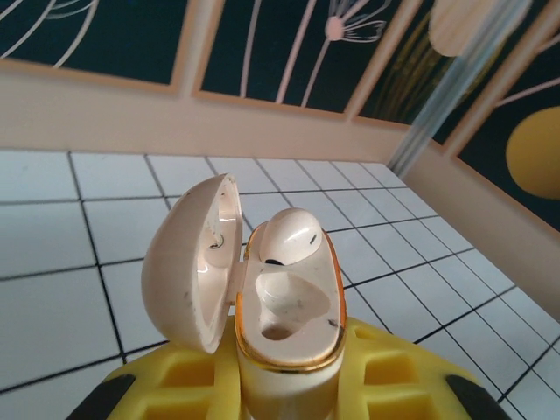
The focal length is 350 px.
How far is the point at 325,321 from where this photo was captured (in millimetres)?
69

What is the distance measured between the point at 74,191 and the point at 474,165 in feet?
2.553

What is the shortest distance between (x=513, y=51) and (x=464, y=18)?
12.6 cm

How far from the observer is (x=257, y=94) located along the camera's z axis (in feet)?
1.801

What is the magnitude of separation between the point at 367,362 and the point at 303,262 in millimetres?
27

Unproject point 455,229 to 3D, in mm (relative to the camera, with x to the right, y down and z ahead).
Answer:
(415, 42, 806)

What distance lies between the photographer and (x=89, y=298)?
31.6 centimetres

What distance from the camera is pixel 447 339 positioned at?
46.6 cm

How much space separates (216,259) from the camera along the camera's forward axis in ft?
0.284

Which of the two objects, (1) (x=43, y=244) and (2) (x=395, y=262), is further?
(2) (x=395, y=262)

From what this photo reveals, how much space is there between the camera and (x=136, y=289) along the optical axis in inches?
13.47

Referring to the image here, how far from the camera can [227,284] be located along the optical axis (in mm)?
82

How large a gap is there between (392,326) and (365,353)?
1.349 feet

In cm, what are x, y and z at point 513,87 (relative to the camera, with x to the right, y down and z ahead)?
(48.3, -25.5, 70.4)

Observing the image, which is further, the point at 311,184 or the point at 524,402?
the point at 311,184

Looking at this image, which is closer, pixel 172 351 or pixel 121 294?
pixel 172 351

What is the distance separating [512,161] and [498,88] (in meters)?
0.157

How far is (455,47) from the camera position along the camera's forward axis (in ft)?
2.372

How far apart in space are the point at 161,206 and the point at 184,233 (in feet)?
1.320

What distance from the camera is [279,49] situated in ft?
1.691

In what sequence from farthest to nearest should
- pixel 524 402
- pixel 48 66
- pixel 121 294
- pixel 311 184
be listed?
1. pixel 311 184
2. pixel 524 402
3. pixel 48 66
4. pixel 121 294

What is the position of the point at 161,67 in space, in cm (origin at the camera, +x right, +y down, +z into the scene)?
(-15.1, -18.7, 44.6)

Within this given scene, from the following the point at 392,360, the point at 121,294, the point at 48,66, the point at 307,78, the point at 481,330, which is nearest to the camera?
the point at 392,360
